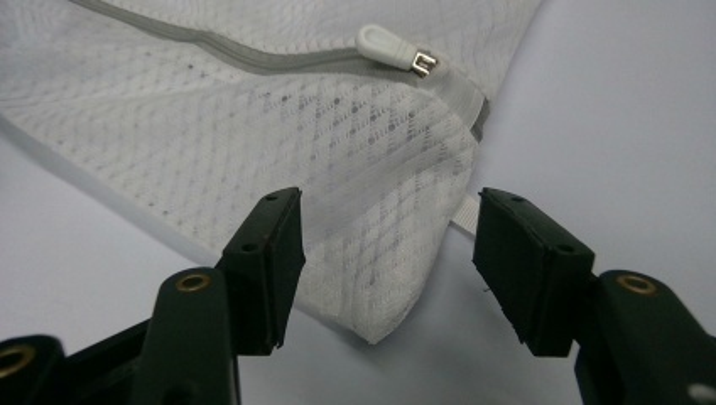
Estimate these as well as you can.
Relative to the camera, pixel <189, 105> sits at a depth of 15.1 centimetres.
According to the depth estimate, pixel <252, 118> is 14.5 centimetres from the camera.
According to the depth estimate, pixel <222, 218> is 12.6 centimetres from the camera.
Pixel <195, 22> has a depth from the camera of 16.8 centimetres.
